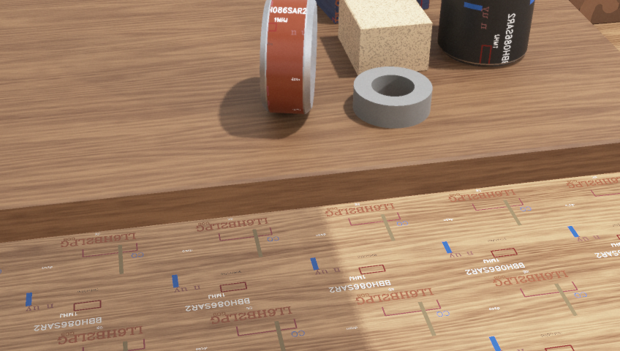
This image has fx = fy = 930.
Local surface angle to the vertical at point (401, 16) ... 90°
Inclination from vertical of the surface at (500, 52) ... 0°
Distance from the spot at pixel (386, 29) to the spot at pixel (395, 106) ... 3 in
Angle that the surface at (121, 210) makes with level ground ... 90°
